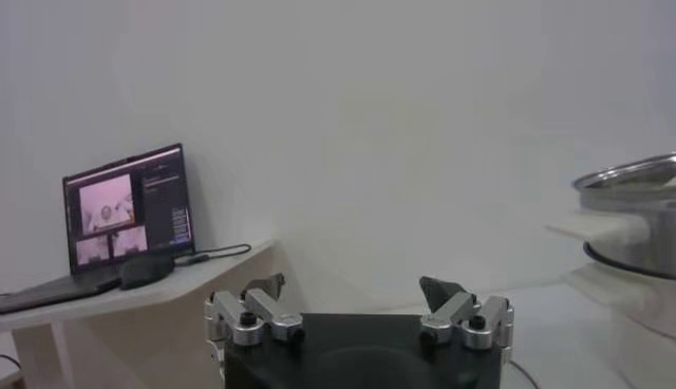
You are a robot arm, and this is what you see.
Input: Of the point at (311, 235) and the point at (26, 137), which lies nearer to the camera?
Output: the point at (311, 235)
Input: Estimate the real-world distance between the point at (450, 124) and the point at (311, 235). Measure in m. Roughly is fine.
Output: roughly 0.38 meters
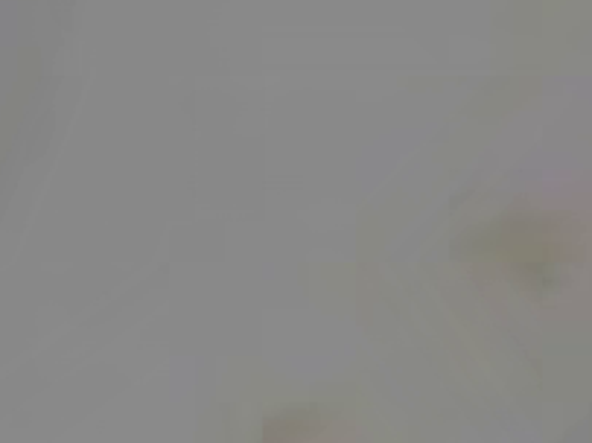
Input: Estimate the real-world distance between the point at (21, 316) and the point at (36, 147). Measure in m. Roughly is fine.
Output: roughly 0.13 meters
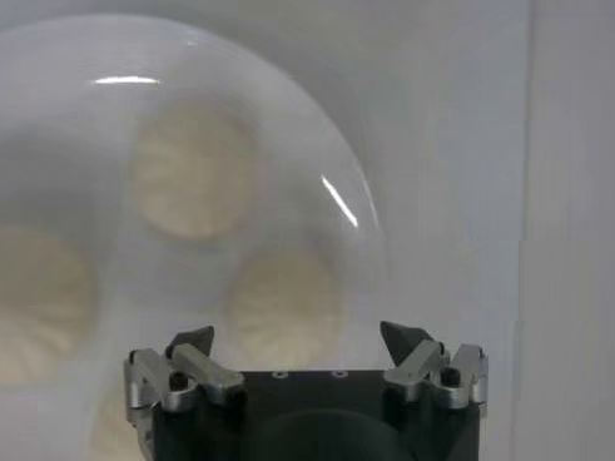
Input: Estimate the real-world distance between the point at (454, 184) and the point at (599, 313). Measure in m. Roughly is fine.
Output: roughly 0.24 meters
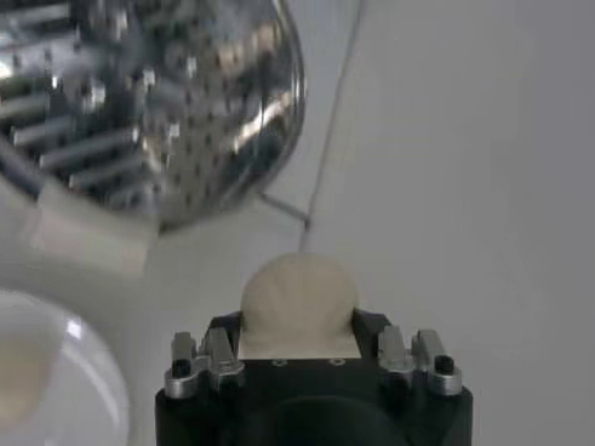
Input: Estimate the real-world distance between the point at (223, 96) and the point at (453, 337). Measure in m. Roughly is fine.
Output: roughly 0.35 meters
